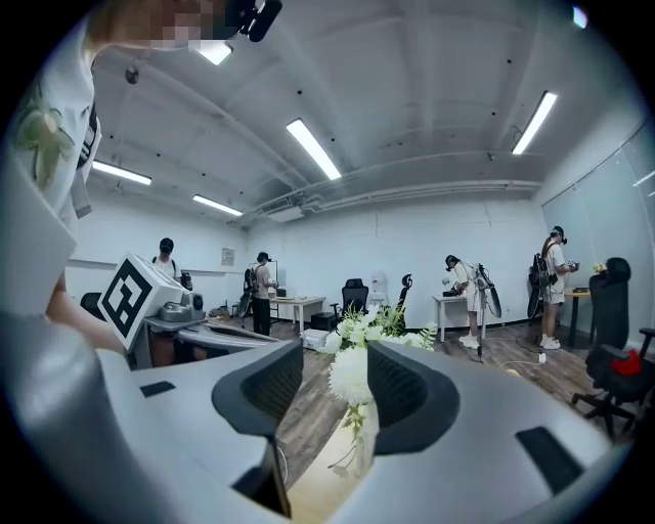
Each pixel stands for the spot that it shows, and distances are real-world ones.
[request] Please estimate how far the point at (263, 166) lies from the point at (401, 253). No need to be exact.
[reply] 3.7 metres
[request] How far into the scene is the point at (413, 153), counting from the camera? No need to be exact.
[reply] 3.1 metres
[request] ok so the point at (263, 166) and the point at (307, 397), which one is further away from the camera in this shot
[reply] the point at (263, 166)
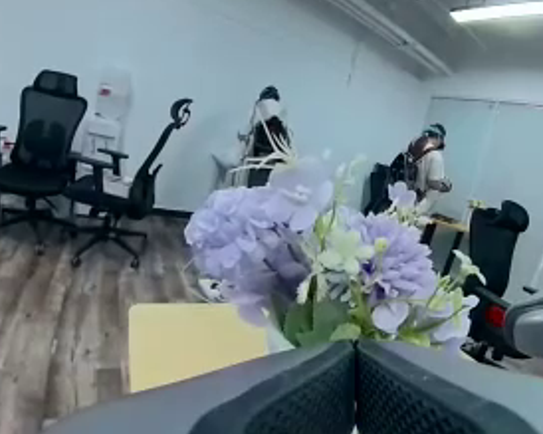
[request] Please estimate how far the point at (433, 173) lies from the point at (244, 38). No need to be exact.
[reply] 2.7 metres
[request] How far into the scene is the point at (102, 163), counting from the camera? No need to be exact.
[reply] 2.0 metres
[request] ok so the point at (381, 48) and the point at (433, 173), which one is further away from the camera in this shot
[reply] the point at (381, 48)
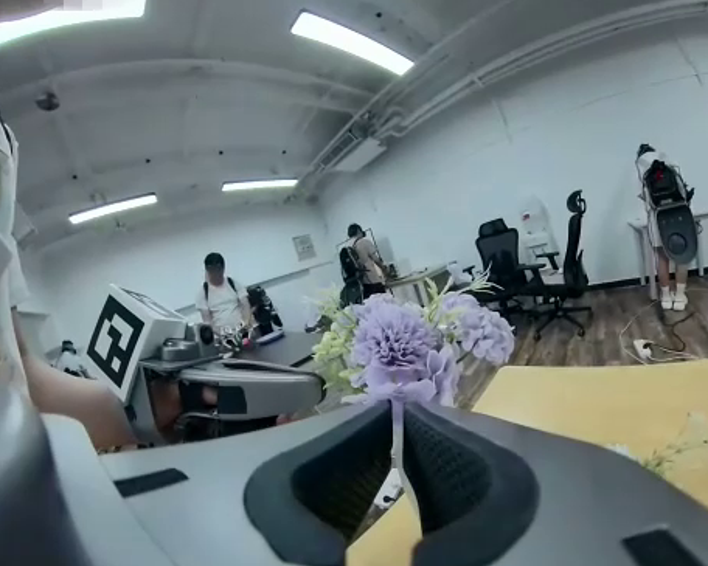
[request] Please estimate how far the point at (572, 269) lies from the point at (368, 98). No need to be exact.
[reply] 3.9 metres
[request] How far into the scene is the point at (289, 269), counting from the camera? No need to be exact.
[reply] 5.9 metres
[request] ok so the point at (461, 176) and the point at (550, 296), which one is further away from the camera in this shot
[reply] the point at (461, 176)
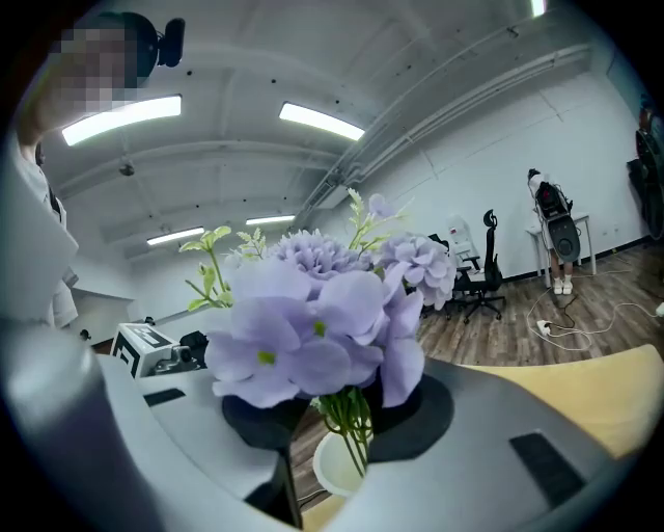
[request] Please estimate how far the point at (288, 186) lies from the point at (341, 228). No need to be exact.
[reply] 2.0 metres
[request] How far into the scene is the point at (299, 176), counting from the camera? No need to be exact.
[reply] 3.5 metres
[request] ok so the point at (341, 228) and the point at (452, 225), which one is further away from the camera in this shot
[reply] the point at (341, 228)
